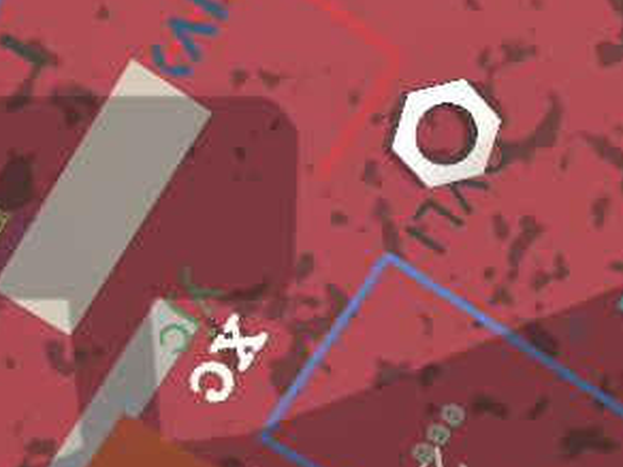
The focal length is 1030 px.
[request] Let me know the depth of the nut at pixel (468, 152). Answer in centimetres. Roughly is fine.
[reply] About 21 cm from the camera.
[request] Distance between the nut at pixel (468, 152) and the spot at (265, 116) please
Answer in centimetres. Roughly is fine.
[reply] roughly 4 cm
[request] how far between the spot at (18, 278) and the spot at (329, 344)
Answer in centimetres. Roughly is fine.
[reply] Roughly 7 cm in a straight line.
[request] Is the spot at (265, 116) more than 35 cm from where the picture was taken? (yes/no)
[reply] No
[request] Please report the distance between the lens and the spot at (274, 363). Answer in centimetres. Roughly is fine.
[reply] It's about 23 cm away.
